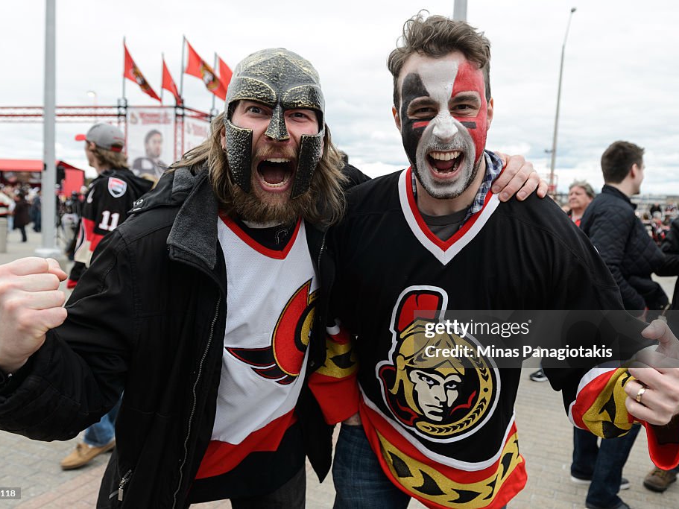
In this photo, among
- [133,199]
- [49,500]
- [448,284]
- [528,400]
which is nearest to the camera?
[448,284]

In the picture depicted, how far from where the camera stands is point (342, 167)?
246cm

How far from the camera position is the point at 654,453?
1673 millimetres

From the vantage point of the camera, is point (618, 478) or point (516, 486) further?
point (618, 478)

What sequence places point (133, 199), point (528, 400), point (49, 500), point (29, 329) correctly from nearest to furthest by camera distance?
1. point (29, 329)
2. point (49, 500)
3. point (133, 199)
4. point (528, 400)

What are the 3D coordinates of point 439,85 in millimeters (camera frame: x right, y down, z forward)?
(382, -648, 2063)

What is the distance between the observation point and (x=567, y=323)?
1.99m

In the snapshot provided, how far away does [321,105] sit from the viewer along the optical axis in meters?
2.11

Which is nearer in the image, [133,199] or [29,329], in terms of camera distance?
[29,329]

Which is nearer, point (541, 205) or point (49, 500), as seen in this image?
point (541, 205)

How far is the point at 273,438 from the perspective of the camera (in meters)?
2.07

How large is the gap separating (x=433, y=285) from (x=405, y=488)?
86 cm

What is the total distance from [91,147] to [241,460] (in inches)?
129

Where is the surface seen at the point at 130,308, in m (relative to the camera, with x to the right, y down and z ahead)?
(-0.65, 0.17, 1.68)

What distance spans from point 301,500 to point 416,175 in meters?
1.44

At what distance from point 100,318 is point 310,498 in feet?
7.77

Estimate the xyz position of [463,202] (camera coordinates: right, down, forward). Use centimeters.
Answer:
(49, -20, 211)

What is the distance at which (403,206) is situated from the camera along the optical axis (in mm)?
2182

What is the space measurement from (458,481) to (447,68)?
160cm

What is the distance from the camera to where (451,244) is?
6.65 feet

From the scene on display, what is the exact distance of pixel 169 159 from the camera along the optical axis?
50.8 feet

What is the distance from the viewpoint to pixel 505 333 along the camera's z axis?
2.04 meters

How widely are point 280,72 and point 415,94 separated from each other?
1.73 feet
